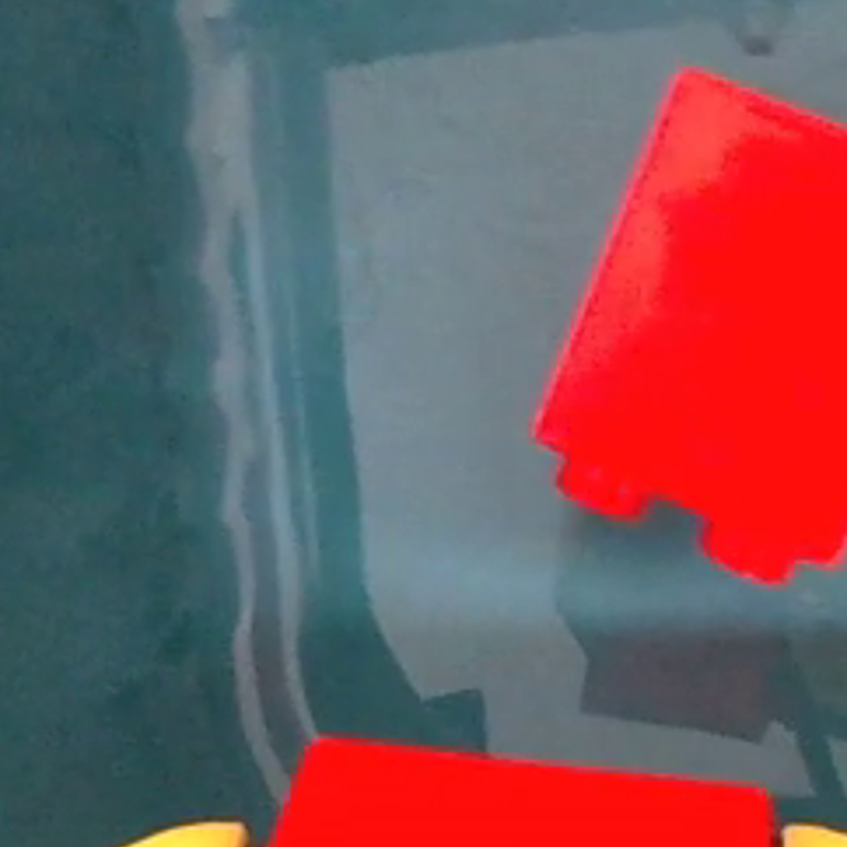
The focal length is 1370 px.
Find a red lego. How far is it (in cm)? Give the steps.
Position in the image: (768, 313)
Endpoints: (686, 505), (843, 127)
Span in pixels = sqrt((843 - 686)**2 + (505 - 127)**2) = 409 px
True span ~ 3.8 cm
Distance = focal length * true span / span in pixels = 1370 * 3.8 / 409 = 12.7 cm
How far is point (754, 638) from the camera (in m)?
0.163
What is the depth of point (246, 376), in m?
0.170
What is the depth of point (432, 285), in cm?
16.6
